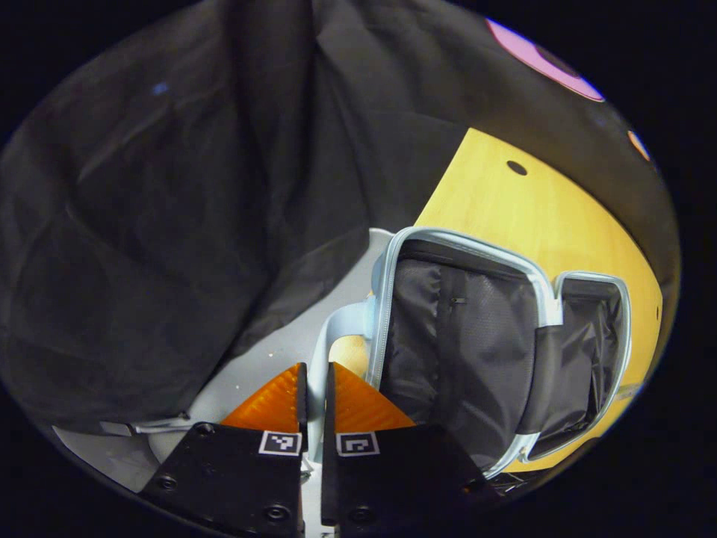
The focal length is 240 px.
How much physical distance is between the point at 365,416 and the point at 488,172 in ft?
1.610

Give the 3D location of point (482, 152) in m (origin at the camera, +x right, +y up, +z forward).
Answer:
(0.287, 0.290, 0.422)

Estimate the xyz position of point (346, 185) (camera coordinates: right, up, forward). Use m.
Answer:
(-0.032, 0.299, 0.715)

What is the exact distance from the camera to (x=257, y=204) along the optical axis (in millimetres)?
513

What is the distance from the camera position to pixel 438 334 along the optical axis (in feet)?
0.687

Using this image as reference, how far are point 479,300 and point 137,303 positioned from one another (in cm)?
57.2

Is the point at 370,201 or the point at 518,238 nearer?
the point at 518,238

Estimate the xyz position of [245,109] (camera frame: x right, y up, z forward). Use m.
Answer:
(-0.185, 0.329, 0.301)

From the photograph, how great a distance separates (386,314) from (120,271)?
436 mm

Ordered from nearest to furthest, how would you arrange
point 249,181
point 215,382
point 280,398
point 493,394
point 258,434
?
point 258,434 < point 280,398 < point 493,394 < point 249,181 < point 215,382

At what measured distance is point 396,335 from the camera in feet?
0.653

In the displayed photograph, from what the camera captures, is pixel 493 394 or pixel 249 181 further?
pixel 249 181

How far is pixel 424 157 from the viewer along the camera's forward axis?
24.78 inches

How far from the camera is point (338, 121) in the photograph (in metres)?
0.542

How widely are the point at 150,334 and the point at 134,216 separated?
0.338 meters

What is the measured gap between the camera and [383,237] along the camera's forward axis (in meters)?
1.083

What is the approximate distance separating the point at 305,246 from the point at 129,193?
576 millimetres

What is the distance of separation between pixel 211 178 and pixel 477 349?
0.487 meters

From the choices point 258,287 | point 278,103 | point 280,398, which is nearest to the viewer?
point 280,398

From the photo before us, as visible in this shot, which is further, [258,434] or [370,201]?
[370,201]

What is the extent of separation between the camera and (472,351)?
7.73 inches

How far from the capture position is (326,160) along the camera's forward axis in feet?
2.009

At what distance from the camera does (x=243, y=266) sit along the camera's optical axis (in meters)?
0.584
